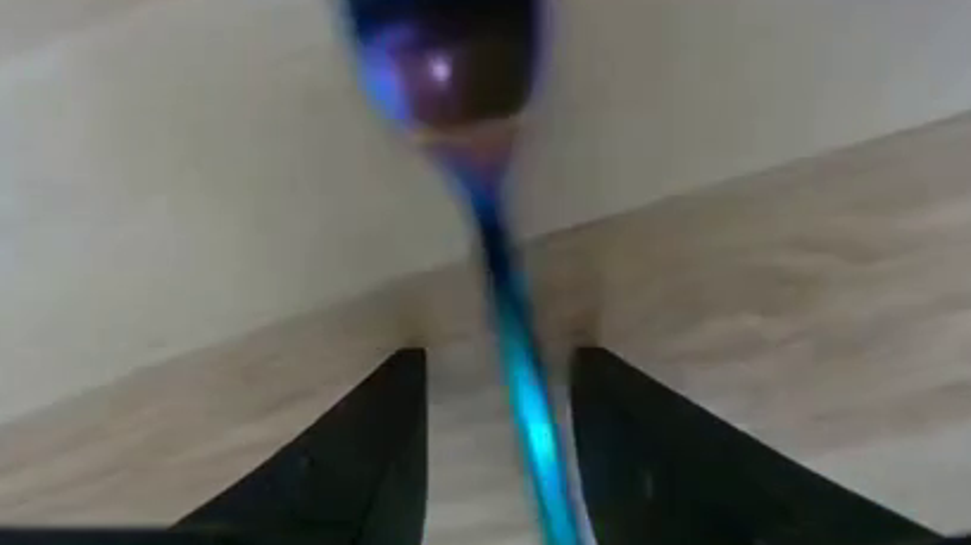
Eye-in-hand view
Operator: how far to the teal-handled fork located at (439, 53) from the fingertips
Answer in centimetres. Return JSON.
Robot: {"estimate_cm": 4.7}
